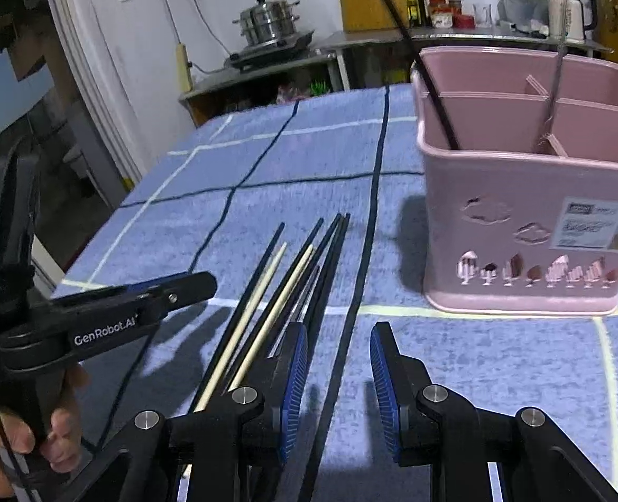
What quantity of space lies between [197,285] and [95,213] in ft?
8.89

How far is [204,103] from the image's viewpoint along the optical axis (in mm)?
1386

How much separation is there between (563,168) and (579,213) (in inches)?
1.14

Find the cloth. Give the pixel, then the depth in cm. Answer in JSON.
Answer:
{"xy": [303, 187], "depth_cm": 33.8}

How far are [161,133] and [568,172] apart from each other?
1.45m

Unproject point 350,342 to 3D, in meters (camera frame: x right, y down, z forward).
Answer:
(0.025, 0.056, 0.195)

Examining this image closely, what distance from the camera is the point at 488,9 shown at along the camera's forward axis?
0.99 meters

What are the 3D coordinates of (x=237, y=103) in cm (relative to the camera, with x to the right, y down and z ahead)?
(-34.9, -69.9, 141.5)

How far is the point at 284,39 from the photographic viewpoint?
3.632 feet

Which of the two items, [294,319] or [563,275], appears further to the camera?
[294,319]

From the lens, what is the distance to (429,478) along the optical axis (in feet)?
0.40

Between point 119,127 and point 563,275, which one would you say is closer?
point 563,275

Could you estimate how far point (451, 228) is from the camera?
15.3 centimetres

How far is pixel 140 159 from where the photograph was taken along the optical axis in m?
1.22

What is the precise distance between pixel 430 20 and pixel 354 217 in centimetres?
140.7

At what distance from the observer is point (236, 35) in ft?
4.74

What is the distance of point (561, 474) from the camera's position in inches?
1.56

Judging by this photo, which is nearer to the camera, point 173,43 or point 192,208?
point 192,208
